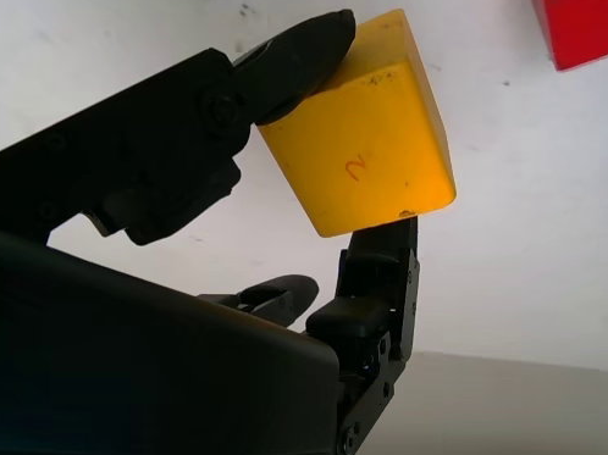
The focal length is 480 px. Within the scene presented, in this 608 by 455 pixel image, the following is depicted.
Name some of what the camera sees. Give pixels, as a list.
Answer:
- yellow block (368,142)

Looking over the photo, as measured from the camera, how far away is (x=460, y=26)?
240 millimetres

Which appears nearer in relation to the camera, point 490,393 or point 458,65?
point 458,65

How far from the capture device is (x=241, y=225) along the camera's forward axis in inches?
16.42

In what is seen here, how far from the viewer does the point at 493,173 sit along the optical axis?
13.41 inches

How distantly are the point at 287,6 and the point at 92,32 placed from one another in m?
0.105

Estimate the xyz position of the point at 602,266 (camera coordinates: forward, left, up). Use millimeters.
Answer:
(452, -281, -37)

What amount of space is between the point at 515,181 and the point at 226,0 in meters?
0.235

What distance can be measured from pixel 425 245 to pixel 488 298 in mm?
147

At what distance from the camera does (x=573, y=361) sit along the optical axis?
71.0 cm

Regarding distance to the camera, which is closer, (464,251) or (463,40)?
(463,40)

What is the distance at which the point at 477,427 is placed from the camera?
84.0cm

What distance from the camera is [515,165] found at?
1.087ft

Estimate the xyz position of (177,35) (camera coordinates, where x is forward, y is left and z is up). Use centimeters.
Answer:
(25.1, 6.6, 10.1)

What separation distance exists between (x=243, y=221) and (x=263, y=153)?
9.3cm

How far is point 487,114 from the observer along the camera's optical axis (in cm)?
29.0

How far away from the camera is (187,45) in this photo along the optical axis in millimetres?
256

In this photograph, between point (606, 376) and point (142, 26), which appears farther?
point (606, 376)
